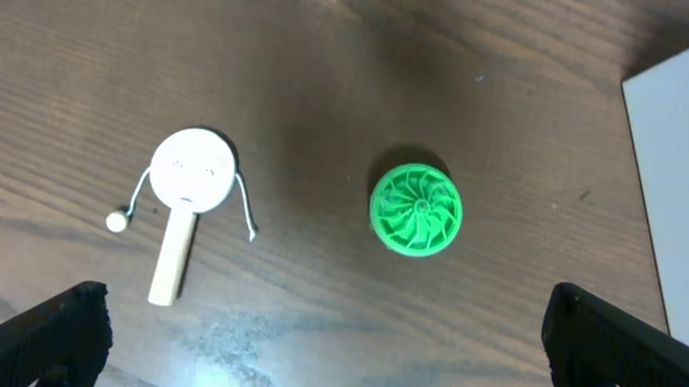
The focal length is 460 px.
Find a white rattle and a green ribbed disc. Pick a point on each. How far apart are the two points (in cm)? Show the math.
White rattle: at (194, 173), depth ≈ 27.1 cm
Green ribbed disc: at (416, 199), depth ≈ 25.3 cm
Gap in the image plane ≈ 12.9 cm
Depth gap = 27.1 - 25.3 = 1.8 cm
Straight-line distance = √(gap in the image plane² + depth gap²) = √(12.9² + 1.8²) = 13.0 cm
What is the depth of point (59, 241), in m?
0.270
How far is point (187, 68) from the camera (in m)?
0.294
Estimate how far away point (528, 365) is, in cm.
26.2
